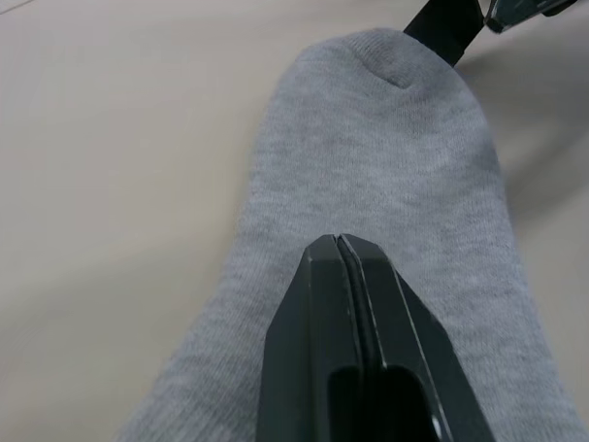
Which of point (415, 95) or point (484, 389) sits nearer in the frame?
point (484, 389)

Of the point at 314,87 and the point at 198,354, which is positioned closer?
the point at 198,354

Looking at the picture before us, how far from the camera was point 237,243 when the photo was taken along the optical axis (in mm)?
100

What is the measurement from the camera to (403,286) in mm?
69

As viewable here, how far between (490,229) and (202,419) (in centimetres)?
8.6

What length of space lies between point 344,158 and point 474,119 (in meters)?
0.05

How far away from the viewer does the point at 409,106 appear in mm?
135

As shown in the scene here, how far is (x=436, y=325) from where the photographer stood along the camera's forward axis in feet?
0.21

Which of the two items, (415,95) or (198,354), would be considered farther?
(415,95)

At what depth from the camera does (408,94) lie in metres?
0.14

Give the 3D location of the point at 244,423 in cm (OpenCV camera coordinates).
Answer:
(-0.9, 3.5, 6.6)

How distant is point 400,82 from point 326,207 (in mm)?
64

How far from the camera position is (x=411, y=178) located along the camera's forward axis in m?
0.12

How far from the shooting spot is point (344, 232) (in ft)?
0.33

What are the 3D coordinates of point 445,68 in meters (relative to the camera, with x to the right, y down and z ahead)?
(0.057, -0.057, 0.142)

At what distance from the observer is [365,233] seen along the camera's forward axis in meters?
0.10

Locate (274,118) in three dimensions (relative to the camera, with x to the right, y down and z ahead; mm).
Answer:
(-7, -34, 124)

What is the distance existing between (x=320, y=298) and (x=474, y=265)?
0.05 meters

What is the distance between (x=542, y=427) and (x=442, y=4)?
13.8 centimetres

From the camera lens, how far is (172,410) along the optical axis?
6.8 centimetres
